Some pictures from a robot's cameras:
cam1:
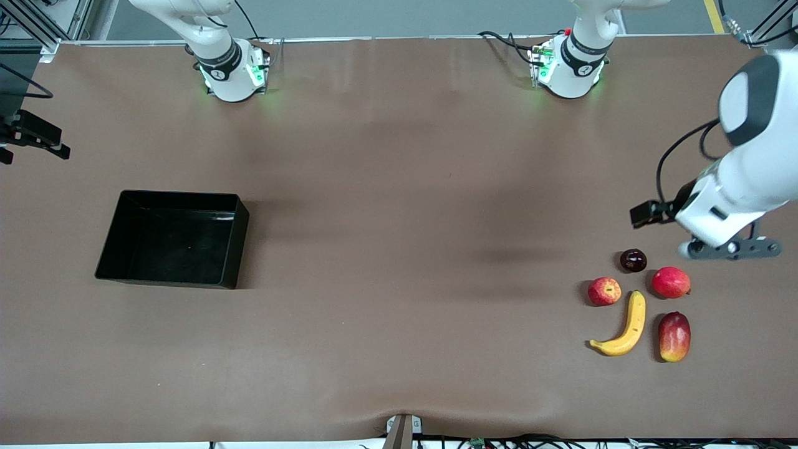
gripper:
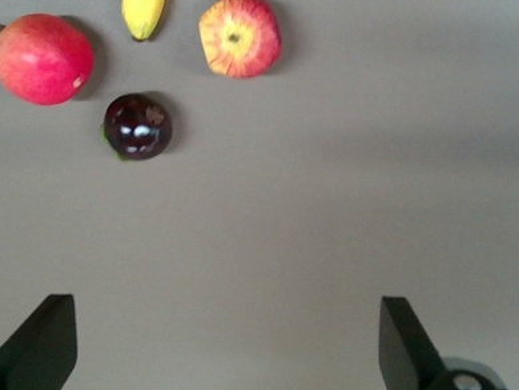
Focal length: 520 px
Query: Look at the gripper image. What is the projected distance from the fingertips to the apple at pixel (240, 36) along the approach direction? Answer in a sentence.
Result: Counting only the direction the gripper points, the apple at pixel (240, 36) is ahead of the jaw tips by 0.250 m.
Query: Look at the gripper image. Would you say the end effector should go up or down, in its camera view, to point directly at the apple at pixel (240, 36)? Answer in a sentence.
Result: Aiming the end effector at the apple at pixel (240, 36) requires, in the camera image, a move up.
